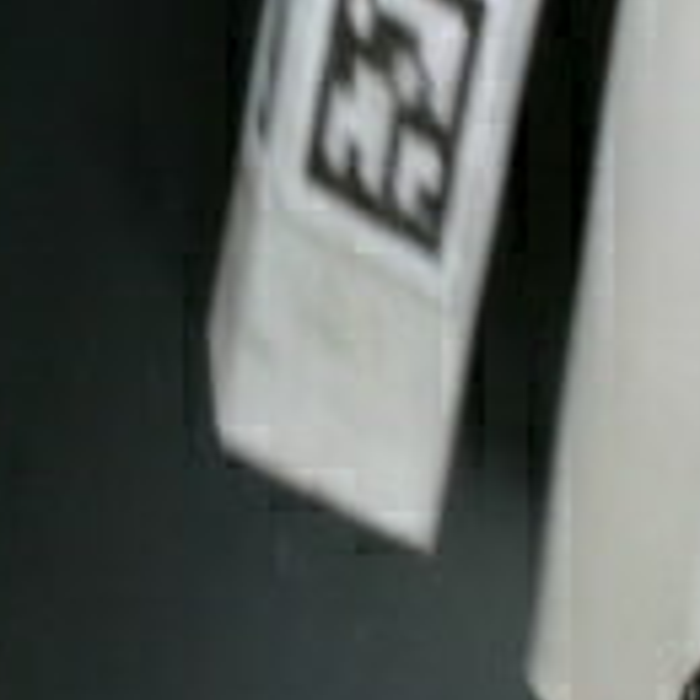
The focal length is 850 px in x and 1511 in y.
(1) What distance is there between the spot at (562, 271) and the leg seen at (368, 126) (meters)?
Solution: 0.050 m
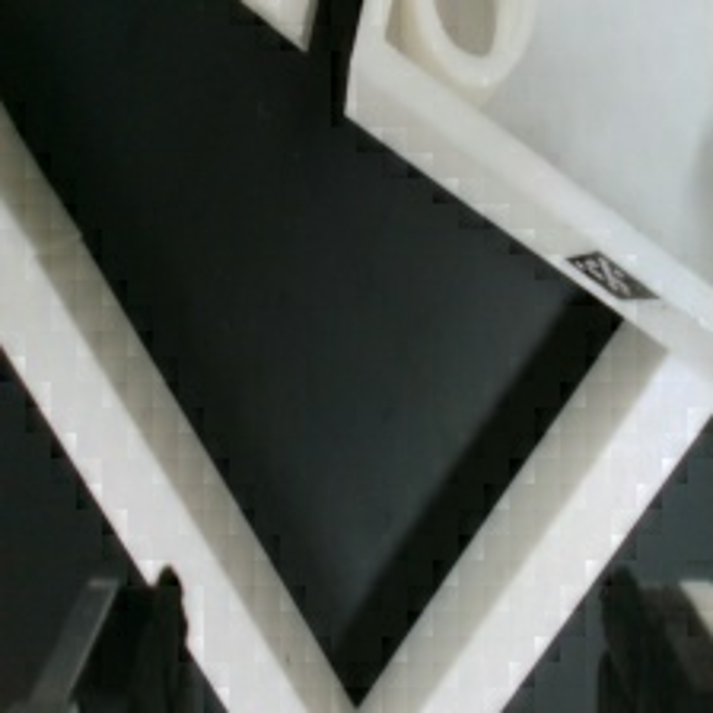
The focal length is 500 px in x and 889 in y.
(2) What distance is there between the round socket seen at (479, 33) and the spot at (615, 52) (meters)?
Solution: 0.050 m
